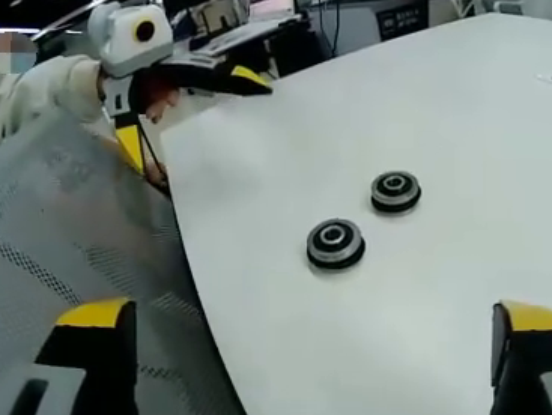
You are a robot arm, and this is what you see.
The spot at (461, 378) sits 14.1 cm from the camera.
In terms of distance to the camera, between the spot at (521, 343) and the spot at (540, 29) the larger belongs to the spot at (540, 29).
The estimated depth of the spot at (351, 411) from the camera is 15.2 cm.
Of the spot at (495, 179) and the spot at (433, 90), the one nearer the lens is the spot at (495, 179).
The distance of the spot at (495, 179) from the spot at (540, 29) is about 76.3 cm.
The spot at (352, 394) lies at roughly 16.0 cm from the camera.
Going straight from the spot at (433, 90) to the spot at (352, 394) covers 43.5 cm.
